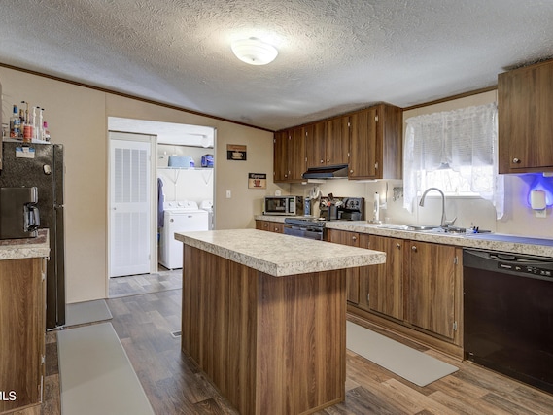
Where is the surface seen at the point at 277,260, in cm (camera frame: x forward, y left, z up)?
(160, 0, -25)

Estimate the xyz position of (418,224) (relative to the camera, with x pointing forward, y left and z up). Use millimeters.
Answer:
(3723, -1518, -187)

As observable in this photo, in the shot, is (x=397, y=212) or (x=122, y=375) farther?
(x=397, y=212)

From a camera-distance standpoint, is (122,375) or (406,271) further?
(406,271)

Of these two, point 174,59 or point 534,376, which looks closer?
point 534,376

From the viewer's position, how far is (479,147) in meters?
3.16

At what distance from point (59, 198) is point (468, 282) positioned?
3.58 metres

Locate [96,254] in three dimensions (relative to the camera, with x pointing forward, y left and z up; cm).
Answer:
(421, 218, -57)

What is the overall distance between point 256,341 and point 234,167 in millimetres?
3770

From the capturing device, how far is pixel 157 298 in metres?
4.18

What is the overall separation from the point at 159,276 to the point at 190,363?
2.95 m

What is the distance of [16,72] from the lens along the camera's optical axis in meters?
3.75

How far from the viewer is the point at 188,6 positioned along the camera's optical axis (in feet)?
7.21

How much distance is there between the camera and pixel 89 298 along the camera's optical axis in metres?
4.14

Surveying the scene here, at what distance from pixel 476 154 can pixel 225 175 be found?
3266mm

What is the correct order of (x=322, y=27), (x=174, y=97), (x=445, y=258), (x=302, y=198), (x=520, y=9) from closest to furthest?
1. (x=520, y=9)
2. (x=322, y=27)
3. (x=445, y=258)
4. (x=174, y=97)
5. (x=302, y=198)

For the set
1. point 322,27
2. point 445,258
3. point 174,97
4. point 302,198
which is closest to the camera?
point 322,27

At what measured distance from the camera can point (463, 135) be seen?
10.8 feet

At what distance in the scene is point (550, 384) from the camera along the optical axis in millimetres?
2192

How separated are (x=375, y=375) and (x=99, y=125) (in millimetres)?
3980

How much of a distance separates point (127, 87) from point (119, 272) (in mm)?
2738

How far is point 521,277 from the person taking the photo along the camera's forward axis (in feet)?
7.63

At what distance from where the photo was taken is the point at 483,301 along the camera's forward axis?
8.34 feet
